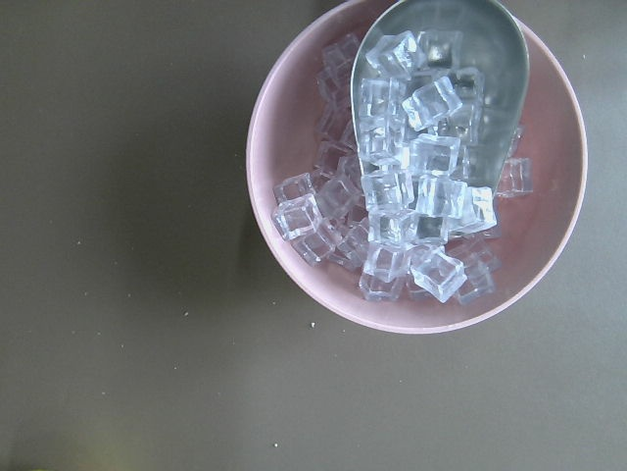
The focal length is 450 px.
- Guess how far the spot at pixel 188,273 is from the lens. Answer in centimeters.
- approximately 34.9 centimeters
- i need the depth for the spot at pixel 488,328
Answer in centimeters.
- approximately 36.3 centimeters
- What is the depth value of the spot at pixel 578,371? Answer in centimeters.
- approximately 36.8 centimeters
- depth from camera for the spot at pixel 54,453
Answer in centimeters.
- approximately 34.6 centimeters
- What distance is the spot at pixel 93,143 from the camera at? Answer in centimeters.
- approximately 34.3 centimeters
- I wonder if the spot at pixel 436,143 is further away from the camera than the spot at pixel 350,126. Reply YES or NO.
- NO
- Straight-line distance, the spot at pixel 350,126 to the spot at pixel 488,328? Answer in centimeters.
- approximately 19.5 centimeters
- What is the direct line distance between the spot at pixel 436,143 and the spot at pixel 578,371? Answer in centimeters.
- approximately 24.3 centimeters
